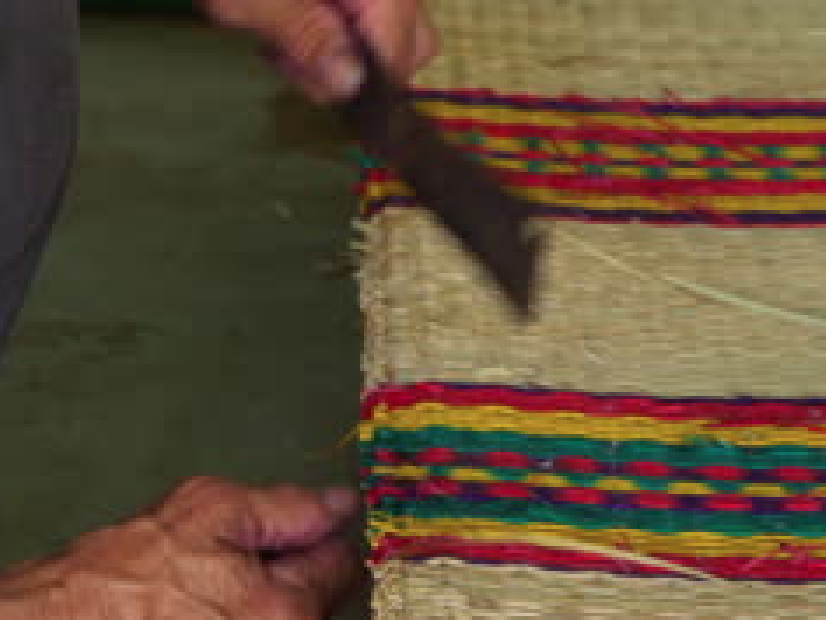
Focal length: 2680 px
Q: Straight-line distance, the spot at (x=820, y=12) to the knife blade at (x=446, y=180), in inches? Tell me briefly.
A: I'd say 14.6 inches.
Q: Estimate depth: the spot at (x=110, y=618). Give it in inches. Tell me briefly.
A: Estimated at 41.6 inches.
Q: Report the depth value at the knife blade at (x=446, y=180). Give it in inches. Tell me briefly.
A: Maybe 46.5 inches.
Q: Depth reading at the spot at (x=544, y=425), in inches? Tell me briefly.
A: It's roughly 45.2 inches from the lens.
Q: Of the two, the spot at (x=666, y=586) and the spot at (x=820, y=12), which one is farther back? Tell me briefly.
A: That's the spot at (x=820, y=12).
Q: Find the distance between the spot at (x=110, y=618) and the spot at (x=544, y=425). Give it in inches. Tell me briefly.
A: It comes to 8.4 inches.
